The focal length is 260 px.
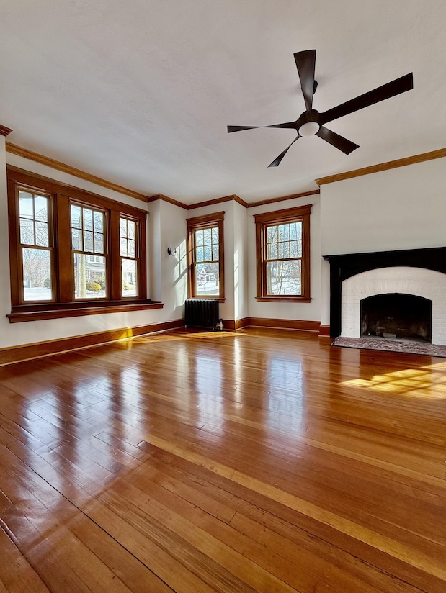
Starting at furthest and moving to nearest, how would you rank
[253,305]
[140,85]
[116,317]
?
[253,305]
[116,317]
[140,85]

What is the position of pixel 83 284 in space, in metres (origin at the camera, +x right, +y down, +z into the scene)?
(-2.45, -0.21, 4.49)

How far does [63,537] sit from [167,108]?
3465 mm

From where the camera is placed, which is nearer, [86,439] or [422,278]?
[86,439]

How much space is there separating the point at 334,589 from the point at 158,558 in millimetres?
587

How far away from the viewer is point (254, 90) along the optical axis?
8.28 ft

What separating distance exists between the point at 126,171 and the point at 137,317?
8.62 ft

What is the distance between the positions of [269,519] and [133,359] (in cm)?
278

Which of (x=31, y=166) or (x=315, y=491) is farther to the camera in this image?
(x=31, y=166)

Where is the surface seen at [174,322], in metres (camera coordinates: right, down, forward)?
(-1.14, 0.59, 5.89)

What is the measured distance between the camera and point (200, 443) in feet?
5.11

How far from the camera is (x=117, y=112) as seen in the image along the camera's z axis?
2845 mm

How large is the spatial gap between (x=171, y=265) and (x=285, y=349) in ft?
10.6

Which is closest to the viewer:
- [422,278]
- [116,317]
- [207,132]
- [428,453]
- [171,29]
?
[428,453]

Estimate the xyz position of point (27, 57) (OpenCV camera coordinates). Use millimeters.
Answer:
(-1665, -2026, 2178)

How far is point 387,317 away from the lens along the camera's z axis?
455 centimetres

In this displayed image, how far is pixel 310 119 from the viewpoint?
2.55 m

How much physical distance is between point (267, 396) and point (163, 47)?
3.02 m

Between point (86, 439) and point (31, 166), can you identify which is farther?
point (31, 166)

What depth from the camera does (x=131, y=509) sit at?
43.0 inches

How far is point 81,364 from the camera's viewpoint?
3249 millimetres

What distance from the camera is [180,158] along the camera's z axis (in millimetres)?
3902

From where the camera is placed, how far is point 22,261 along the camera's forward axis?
145 inches
